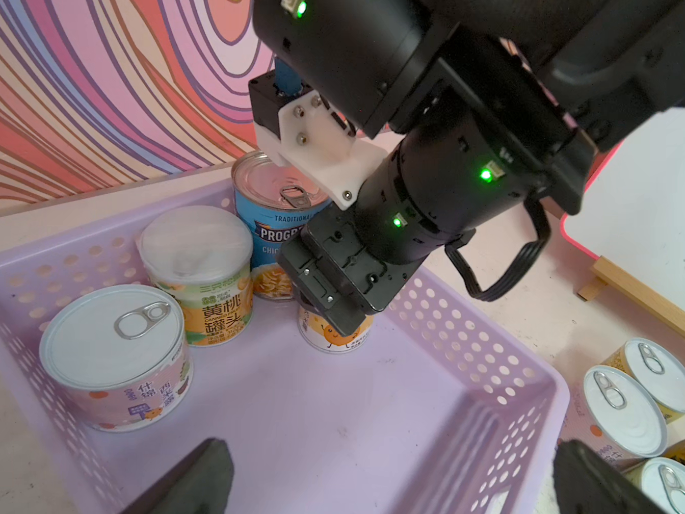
What's the camera depth reading for the spot at pixel column 433, row 499? [centimeters] Answer: roughly 25.1cm
Out of the spot at pixel column 377, row 348 and the spot at pixel column 62, row 108, which is closer in? Answer: the spot at pixel column 377, row 348
From where the camera sits, does the spot at pixel column 385, row 186 lie nearer than the spot at pixel column 646, row 283? True or false? Answer: true
How far is the spot at pixel column 411, row 439 from me, looking through this camera? [centimeters] Answer: roughly 27.8cm
The spot at pixel column 26, row 157: less than 20cm from camera? True or false? Answer: false
